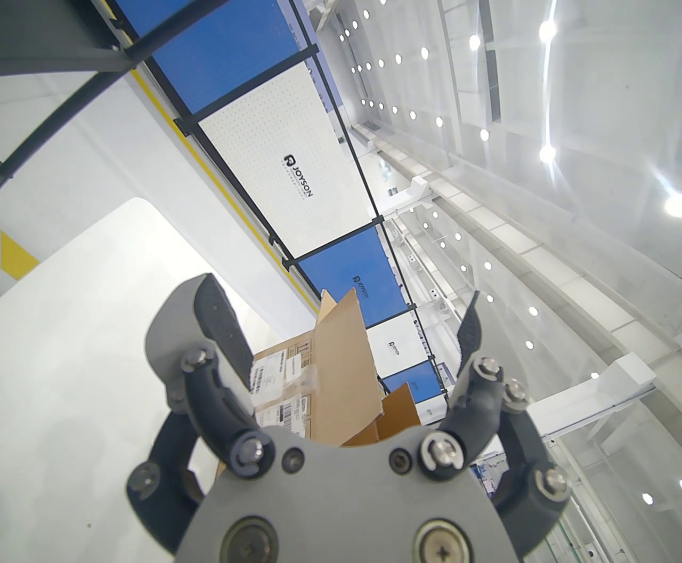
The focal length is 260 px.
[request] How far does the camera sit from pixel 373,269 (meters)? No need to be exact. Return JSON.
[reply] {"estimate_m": 3.03}
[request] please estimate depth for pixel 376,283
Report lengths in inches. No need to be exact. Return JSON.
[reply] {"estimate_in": 124}
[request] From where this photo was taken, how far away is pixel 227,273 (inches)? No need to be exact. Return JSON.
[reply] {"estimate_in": 69}
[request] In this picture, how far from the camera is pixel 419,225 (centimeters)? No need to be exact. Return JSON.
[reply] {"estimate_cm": 1250}
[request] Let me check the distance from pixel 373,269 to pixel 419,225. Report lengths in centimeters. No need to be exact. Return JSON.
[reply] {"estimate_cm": 1033}
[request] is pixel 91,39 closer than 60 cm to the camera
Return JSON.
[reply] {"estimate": false}
